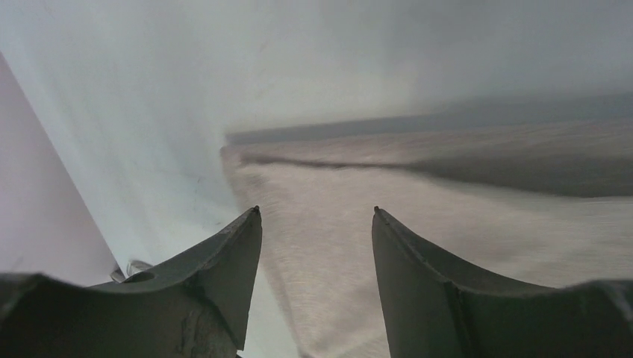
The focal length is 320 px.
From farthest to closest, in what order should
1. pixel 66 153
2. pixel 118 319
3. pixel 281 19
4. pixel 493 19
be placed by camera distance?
pixel 66 153, pixel 281 19, pixel 493 19, pixel 118 319

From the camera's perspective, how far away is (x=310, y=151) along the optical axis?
0.652 feet

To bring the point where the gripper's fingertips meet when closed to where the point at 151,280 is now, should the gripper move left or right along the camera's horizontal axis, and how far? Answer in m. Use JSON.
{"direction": "left", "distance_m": 0.036}

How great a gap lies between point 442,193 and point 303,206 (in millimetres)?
98

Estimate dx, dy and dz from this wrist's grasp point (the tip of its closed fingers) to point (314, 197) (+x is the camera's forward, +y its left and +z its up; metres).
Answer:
(0.067, 0.002, 0.005)

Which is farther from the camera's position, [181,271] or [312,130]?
[312,130]

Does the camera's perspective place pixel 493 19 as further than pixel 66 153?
No

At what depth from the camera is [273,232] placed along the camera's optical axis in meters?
0.26

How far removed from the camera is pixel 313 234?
0.773ft

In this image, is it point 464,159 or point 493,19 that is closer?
point 493,19

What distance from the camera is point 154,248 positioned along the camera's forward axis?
1.474 ft

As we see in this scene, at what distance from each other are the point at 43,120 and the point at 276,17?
477 millimetres

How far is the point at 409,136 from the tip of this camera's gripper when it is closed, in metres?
0.06

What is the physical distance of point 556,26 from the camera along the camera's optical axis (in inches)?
4.47

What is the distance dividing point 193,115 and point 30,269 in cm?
55.5

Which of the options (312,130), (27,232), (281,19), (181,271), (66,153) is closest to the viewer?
(181,271)

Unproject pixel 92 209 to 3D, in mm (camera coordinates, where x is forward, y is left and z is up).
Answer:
(531, 377, -51)

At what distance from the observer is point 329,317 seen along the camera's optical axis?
0.28 metres

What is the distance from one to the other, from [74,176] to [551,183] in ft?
2.01

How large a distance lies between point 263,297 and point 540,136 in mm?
290

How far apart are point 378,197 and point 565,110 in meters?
0.10

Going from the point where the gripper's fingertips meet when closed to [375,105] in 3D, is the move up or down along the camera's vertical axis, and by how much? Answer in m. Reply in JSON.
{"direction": "up", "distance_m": 0.055}

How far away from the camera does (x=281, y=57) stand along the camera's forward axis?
0.18 m

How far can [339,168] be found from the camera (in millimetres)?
193

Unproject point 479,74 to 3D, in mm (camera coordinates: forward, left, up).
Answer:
(134, -67, 44)

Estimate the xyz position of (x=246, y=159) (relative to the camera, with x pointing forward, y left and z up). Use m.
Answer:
(0.236, 0.053, 0.015)

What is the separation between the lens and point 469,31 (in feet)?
0.42
